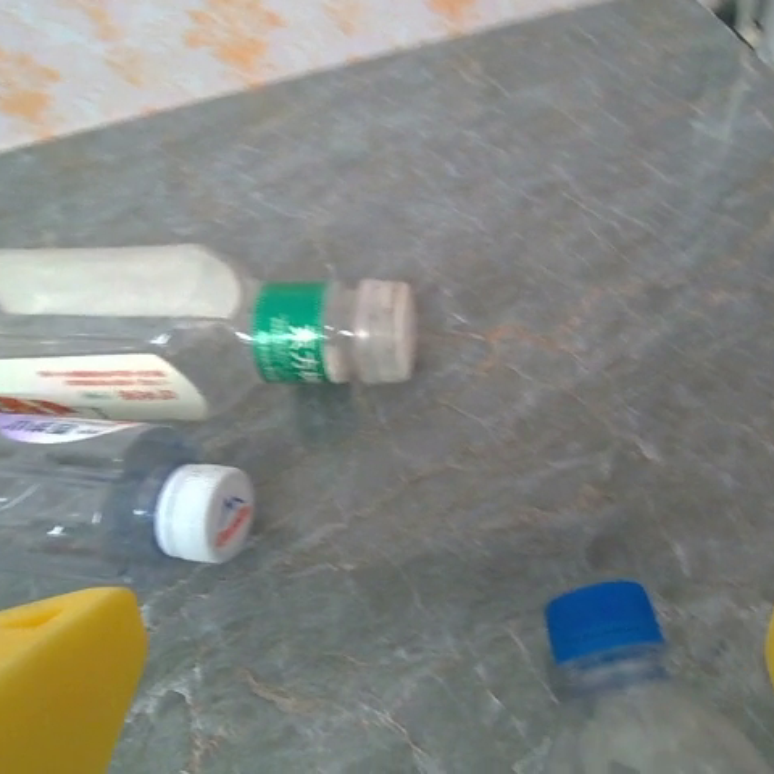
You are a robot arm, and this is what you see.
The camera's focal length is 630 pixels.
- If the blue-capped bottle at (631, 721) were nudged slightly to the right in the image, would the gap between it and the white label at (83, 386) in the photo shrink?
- No.
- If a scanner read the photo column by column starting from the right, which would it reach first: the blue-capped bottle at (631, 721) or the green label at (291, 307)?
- The blue-capped bottle.
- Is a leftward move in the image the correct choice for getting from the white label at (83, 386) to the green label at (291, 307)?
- No.
